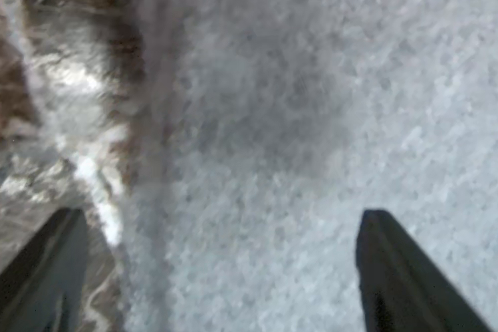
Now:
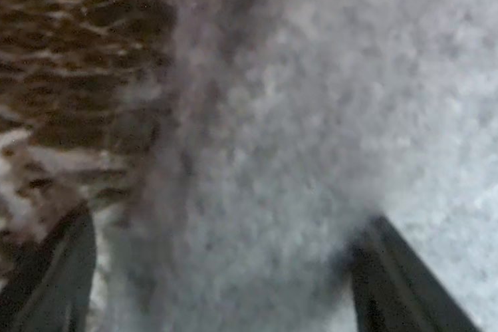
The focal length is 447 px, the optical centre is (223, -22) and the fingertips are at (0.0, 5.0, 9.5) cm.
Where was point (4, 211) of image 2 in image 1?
[35, 120]
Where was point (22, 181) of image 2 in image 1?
[51, 97]
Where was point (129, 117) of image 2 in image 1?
[133, 50]
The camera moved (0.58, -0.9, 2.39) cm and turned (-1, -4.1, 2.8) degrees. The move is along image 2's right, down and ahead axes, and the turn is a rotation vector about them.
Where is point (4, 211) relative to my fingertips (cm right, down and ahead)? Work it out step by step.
In image 1: (35, 120)
Lens distortion: small
Corrected for the turn = (35, 120) rotated by (1, 4.1, -2.8) degrees = (79, 116)
Parallax in y = 116 - 211 = -95 px
Pixels from centre = 116 - (-22) = 138 px
Depth = (focal length * move down - pixels from centre * move ahead) / parallax = (447 * (-0.9) - 138 * 2.39) / (-95) = (-402.3 - 329.82) / (-95) = -732.12 / (-95) = 7.7 cm
Right of the camera ~ -3.8 cm
Down from the camera ~ 3.8 cm
From the fingertips = (right, down, depth) - fingertips = (-3.8, 3.8, 7.7) - (0.0, 5.0, 9.5) = (-3.8, -1.2, -1.8) cm
Would closing now pinch that exact spot? no
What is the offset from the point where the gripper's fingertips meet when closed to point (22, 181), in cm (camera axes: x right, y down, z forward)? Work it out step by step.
In image 1: (51, 97)
Lens distortion: small
Corrected for the turn = (51, 97) rotated by (1, 4.1, -2.8) degrees = (93, 93)
Parallax in y = 93 - 181 = -88 px
Pixels from centre = 93 - (-22) = 115 px
Depth = (focal length * move down - pixels from centre * move ahead) / parallax = (447 * (-0.9) - 115 * 2.39) / (-88) = (-402.3 - 274.85) / (-88) = -677.15 / (-88) = 7.7 cm
Right of the camera ~ -3.5 cm
Down from the camera ~ 3.3 cm
From the fingertips = (right, down, depth) - fingertips = (-3.5, 3.3, 7.7) - (0.0, 5.0, 9.5) = (-3.5, -1.7, -1.8) cm
Would closing now pinch that exact spot? no
